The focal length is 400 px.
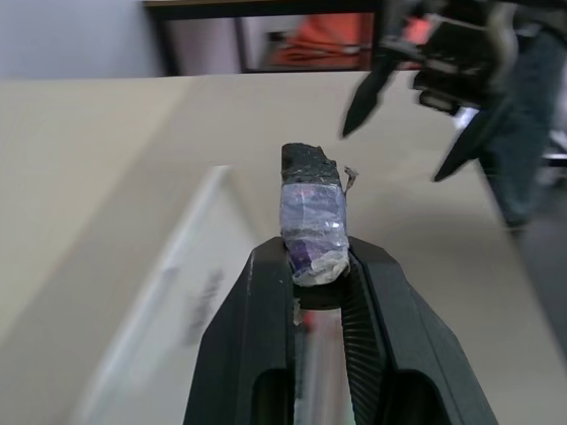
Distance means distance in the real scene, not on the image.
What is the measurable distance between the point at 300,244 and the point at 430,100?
24.4 centimetres

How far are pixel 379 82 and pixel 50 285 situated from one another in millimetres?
307

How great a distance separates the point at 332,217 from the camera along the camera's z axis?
93 millimetres

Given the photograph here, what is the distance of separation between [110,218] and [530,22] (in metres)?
0.38

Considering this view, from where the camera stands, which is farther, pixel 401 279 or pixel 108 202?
pixel 108 202

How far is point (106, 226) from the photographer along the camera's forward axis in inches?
15.18

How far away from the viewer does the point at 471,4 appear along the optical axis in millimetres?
228

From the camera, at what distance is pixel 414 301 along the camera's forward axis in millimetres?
70

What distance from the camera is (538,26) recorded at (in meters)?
0.26

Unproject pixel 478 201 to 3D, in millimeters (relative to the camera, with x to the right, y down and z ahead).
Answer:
(184, -10, 372)

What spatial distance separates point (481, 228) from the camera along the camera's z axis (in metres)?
0.34

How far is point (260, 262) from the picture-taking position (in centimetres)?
7.9

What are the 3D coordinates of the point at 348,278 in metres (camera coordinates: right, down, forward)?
(0.014, 0.014, 0.084)

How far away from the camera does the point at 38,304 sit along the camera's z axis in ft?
1.01

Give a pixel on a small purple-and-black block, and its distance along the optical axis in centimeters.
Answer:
[313,219], 9.2 centimeters

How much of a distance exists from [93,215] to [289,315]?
1.276 feet

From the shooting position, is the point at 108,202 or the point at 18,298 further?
the point at 108,202

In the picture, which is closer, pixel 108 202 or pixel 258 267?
pixel 258 267
